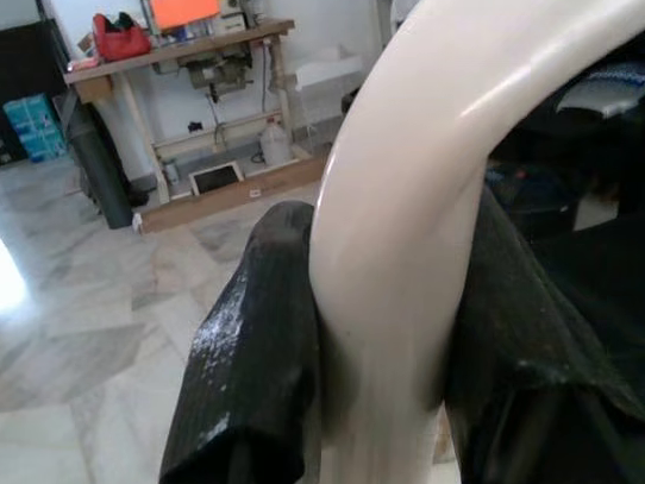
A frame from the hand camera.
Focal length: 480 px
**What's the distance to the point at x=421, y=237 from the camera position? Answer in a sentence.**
The point at x=421, y=237 is at a depth of 5.7 cm.

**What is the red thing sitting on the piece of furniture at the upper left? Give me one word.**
Bag

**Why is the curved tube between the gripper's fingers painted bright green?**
It isn't green; the curved tube is a pale cream colour.

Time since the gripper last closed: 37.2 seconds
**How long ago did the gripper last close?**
The gripper last closed 37.2 seconds ago.

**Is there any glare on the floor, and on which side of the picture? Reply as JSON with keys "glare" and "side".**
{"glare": true, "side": "left"}

